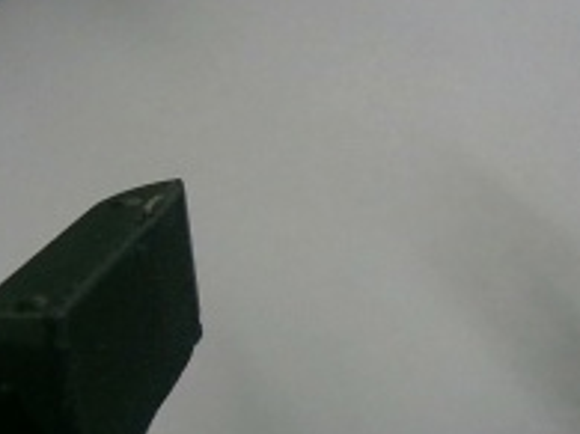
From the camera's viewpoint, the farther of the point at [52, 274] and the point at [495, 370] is the point at [495, 370].
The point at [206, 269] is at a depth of 20.0 cm.
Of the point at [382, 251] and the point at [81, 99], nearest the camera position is the point at [382, 251].
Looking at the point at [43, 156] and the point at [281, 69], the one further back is the point at [43, 156].
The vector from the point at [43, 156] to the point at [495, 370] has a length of 18.9 cm.
